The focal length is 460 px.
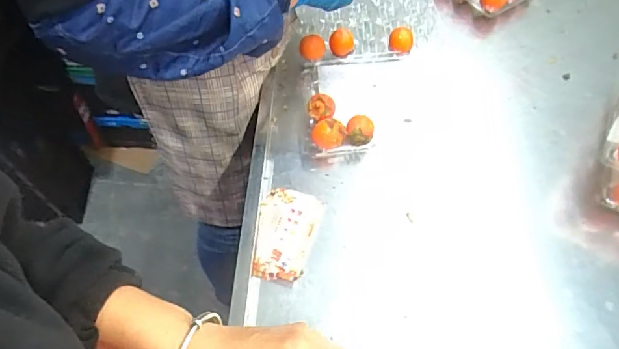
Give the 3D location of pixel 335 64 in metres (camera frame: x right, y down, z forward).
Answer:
(0.039, -0.168, 0.706)

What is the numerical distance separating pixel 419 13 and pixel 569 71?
254 millimetres

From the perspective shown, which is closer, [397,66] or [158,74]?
[158,74]

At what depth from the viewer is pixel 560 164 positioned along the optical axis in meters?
0.646

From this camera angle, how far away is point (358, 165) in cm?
64.0

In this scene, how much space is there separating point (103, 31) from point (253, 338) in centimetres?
29.3

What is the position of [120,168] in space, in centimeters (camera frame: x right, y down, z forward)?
(-65.8, -2.2, 160.0)

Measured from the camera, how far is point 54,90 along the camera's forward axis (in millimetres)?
1377

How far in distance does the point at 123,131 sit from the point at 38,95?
10.44 inches

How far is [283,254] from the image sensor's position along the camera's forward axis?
1.828ft

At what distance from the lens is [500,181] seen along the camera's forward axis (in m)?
0.622

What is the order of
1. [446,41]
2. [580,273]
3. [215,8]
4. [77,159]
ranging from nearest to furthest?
[215,8], [580,273], [446,41], [77,159]

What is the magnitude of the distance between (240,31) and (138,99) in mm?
238

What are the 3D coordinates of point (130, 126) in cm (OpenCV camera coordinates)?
(-59.2, -15.8, 151.6)

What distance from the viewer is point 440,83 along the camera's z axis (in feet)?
2.341

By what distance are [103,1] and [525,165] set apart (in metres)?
0.552

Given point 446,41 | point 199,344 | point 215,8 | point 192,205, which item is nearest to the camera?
point 199,344

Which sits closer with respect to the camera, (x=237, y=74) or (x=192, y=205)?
(x=237, y=74)

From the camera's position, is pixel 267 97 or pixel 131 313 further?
pixel 267 97

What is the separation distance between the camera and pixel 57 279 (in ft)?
1.034

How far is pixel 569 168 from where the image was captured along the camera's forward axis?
0.642m

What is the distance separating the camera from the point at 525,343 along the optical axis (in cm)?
51.3

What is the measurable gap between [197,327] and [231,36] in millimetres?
281
